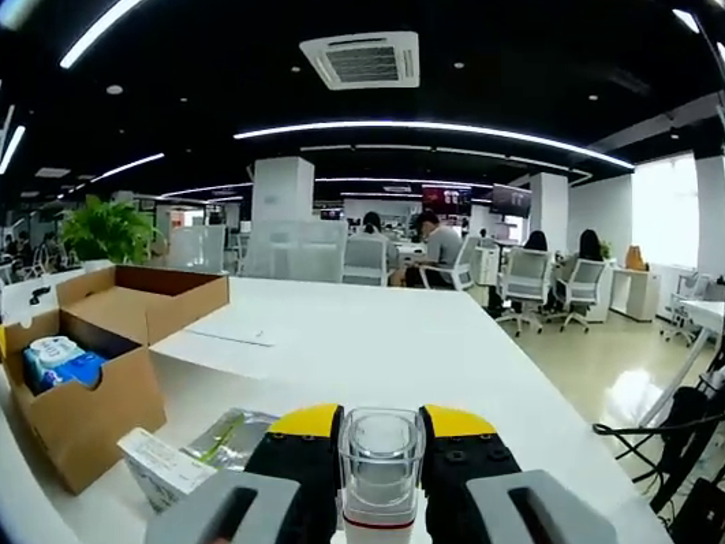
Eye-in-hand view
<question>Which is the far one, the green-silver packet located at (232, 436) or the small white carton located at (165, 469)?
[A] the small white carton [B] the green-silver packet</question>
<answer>B</answer>
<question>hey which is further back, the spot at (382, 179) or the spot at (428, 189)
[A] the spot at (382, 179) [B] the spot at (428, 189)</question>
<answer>A</answer>
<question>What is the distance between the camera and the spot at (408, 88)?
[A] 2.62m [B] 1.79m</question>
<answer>A</answer>
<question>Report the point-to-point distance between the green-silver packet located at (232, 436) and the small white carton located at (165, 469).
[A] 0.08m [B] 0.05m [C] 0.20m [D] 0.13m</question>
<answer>D</answer>
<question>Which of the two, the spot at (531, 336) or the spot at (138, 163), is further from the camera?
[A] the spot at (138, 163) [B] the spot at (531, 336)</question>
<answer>A</answer>
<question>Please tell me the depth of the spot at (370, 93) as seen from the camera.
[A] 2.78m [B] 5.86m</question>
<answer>A</answer>
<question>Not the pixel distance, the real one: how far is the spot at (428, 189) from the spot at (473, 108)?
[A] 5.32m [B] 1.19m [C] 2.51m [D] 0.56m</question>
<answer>B</answer>
